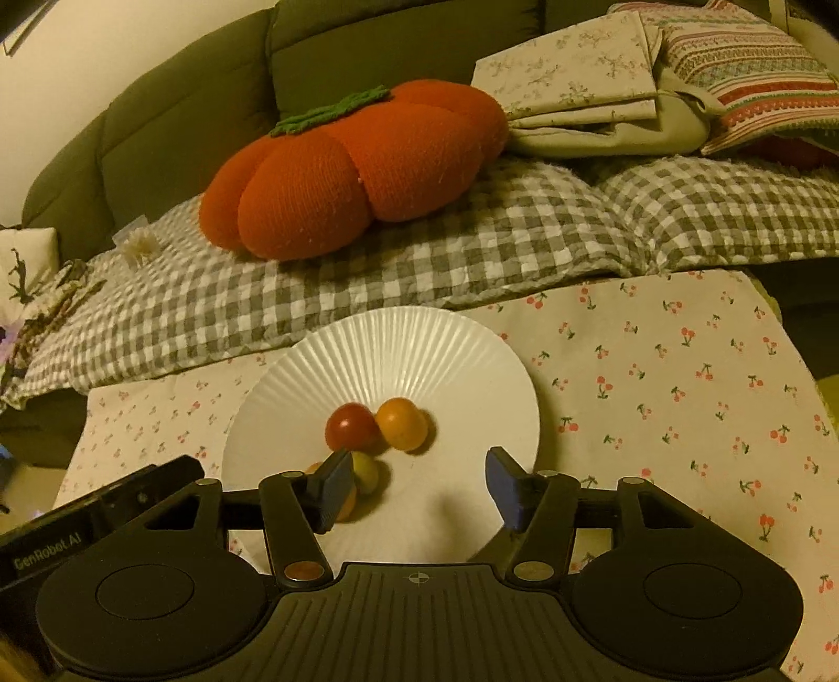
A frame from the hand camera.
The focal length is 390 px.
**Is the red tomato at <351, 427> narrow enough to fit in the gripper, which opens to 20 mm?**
No.

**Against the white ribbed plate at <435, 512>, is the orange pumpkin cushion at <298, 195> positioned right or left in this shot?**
Left.

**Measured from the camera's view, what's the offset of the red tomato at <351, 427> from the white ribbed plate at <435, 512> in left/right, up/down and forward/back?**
53 mm to the left, 44 mm up, 34 mm forward.

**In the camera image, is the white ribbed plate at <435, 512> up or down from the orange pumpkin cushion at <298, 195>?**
Down.

